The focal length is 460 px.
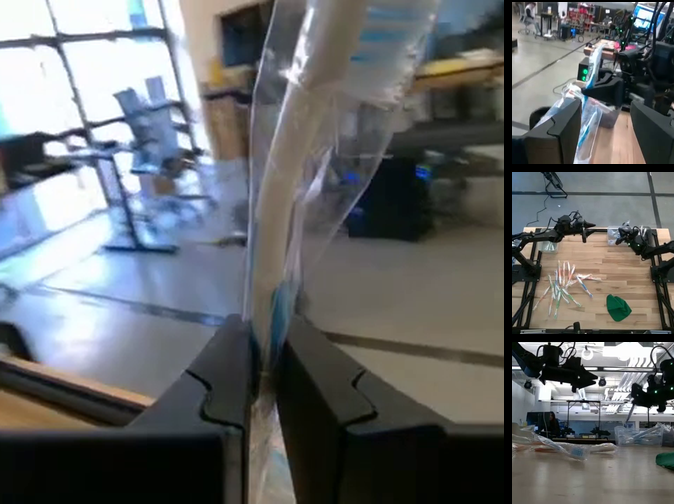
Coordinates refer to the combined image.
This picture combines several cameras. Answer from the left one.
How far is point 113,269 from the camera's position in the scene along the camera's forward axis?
3154mm

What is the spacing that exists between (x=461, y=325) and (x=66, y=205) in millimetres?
3308

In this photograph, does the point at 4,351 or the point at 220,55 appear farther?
the point at 220,55

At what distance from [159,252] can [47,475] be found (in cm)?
329.8

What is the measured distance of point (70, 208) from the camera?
3.945 meters

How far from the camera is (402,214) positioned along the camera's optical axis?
105.80 inches

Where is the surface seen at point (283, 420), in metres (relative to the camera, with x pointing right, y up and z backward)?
(0.006, -0.032, -0.087)

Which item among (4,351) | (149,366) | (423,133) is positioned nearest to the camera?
(4,351)

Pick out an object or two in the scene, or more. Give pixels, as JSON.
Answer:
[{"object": "wrapped toothbrush", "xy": [259, 303]}]

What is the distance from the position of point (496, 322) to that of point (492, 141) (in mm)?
1260

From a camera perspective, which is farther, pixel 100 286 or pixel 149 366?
pixel 100 286

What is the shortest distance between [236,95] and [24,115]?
1.899 metres

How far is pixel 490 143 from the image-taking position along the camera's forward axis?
2638 mm

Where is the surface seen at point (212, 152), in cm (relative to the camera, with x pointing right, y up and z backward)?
(-37.7, 93.5, -420.4)

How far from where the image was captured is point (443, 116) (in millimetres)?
3323

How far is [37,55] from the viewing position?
12.164 feet

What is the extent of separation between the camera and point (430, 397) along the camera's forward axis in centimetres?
153.2

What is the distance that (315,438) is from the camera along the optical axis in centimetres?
6.9
